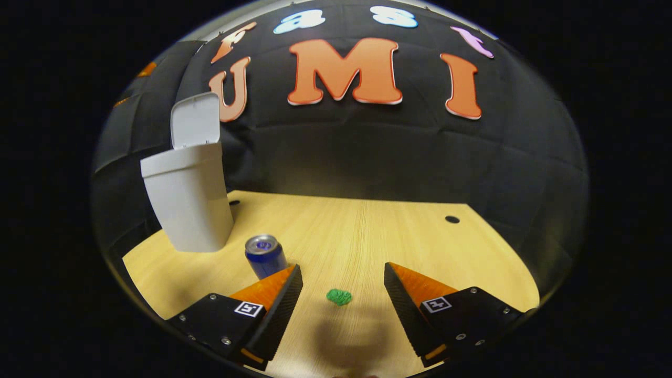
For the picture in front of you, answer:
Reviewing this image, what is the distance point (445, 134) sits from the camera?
16.24 inches

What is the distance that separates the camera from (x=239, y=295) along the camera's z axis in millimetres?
81

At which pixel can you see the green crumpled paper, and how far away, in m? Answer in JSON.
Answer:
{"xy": [339, 296], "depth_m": 0.231}

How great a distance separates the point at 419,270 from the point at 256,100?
2.462ft

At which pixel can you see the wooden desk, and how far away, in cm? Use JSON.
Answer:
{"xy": [367, 231], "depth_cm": 43.5}

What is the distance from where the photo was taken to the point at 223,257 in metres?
0.306

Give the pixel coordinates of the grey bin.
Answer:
[189,207]

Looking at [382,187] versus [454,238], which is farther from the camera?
[382,187]

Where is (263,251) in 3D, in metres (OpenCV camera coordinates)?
(-0.103, 0.092, 0.207)

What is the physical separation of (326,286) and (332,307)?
0.172ft

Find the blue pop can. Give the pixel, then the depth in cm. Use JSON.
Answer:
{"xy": [265, 256], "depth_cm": 20.4}

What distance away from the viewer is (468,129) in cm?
37.8

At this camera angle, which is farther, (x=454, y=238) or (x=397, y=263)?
(x=454, y=238)

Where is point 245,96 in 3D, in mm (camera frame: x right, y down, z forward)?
(-343, -417, 452)

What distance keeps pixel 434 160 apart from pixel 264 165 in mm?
622

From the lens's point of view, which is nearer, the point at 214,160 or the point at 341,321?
the point at 341,321

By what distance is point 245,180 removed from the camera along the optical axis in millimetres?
676

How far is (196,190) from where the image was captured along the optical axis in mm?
256

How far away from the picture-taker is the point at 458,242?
33.9cm

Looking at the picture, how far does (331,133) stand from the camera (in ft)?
1.621

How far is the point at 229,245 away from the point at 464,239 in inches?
24.86
